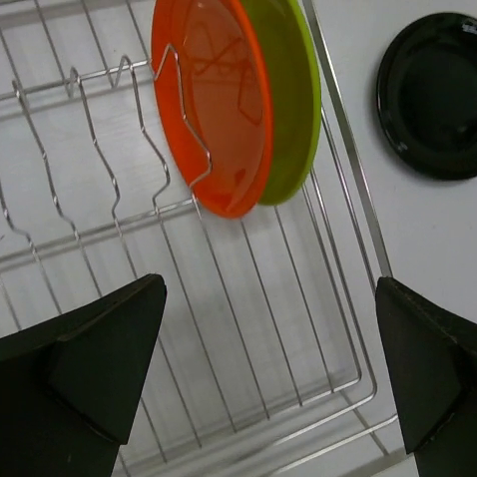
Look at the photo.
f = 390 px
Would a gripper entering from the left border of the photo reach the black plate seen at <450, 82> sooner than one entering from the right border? no
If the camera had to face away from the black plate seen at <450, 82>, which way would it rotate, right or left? left
